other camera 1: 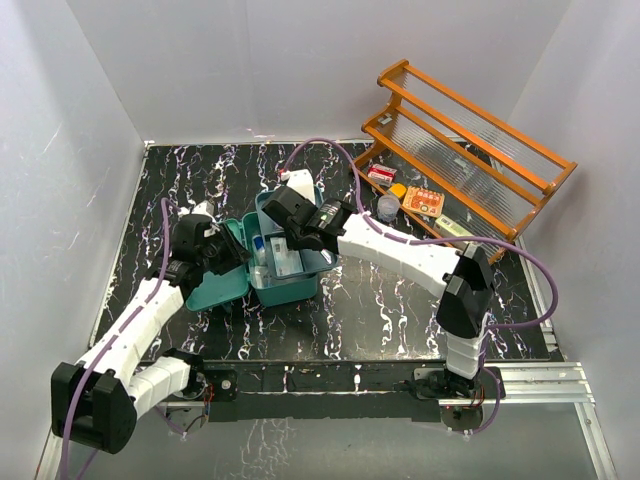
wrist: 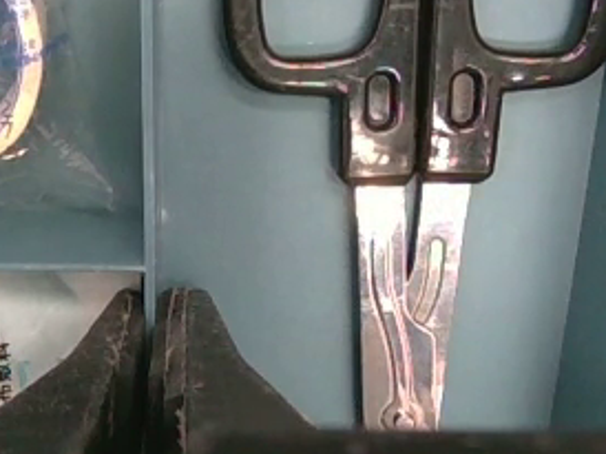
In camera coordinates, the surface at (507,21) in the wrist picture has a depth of 14.2 centimeters.
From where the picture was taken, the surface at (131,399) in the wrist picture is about 11.0 centimeters away.
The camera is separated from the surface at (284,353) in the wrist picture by 15.5 centimeters.
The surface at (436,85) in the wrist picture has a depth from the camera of 13.8 centimeters.
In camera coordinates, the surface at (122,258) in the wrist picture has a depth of 12.6 centimeters.
